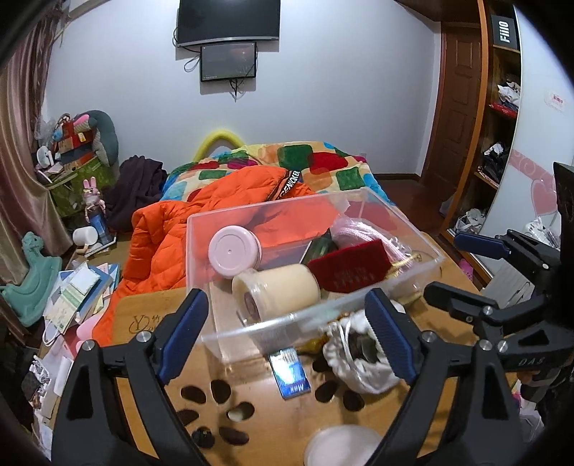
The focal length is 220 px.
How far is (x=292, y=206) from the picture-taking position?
283 mm

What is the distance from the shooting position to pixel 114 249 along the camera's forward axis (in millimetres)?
699

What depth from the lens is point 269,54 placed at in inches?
48.45

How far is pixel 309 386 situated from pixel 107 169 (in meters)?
1.84

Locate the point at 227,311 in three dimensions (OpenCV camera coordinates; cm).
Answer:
(-6.7, 9.0, 22.9)

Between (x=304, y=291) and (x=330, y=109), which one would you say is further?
(x=330, y=109)

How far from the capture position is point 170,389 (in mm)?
151

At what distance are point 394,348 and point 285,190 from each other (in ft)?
1.19

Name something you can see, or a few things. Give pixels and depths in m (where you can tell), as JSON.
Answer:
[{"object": "small blue carton", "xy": [289, 373], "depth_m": 0.173}, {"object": "clear plastic bin", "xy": [380, 201]}, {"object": "pink round-lidded jar", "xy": [231, 253], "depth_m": 0.239}, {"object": "dark red cloth pouch", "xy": [350, 269], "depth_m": 0.186}, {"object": "white drawstring pouch", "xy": [359, 355], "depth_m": 0.149}, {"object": "orange puffer jacket", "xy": [206, 196], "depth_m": 0.376}]

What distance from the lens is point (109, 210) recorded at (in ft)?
2.33

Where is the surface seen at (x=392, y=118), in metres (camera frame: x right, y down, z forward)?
(1.036, -1.111, 1.784)

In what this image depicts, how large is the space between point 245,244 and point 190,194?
21.36 inches

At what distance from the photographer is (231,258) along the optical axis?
0.24 m

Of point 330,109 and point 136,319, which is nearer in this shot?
point 136,319

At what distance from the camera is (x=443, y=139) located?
1725mm

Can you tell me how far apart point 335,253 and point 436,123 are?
246.9 centimetres

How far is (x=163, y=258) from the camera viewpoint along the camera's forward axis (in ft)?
1.02

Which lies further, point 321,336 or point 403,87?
point 403,87
